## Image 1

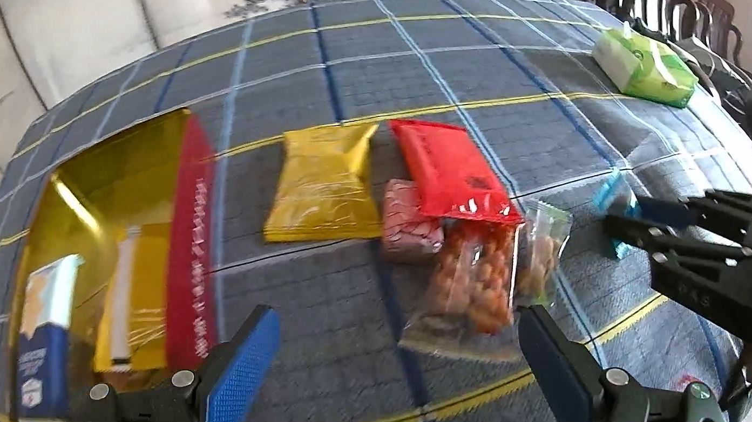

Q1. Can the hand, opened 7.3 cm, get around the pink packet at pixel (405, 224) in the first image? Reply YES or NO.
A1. YES.

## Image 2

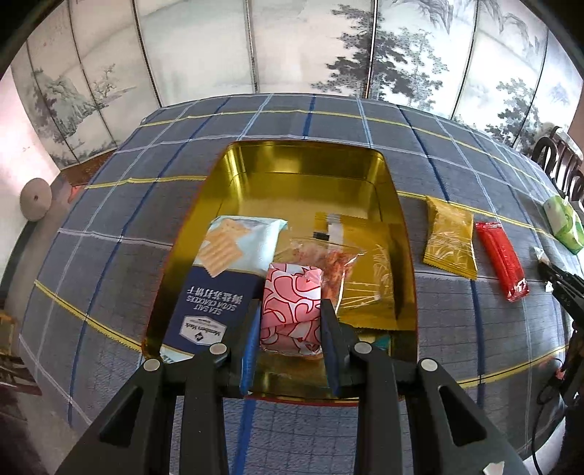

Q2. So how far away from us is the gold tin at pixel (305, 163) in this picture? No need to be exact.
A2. About 25 cm.

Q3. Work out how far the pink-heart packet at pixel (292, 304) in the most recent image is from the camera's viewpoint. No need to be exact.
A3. About 11 cm.

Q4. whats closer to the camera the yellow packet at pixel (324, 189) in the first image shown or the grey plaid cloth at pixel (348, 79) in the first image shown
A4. The yellow packet.

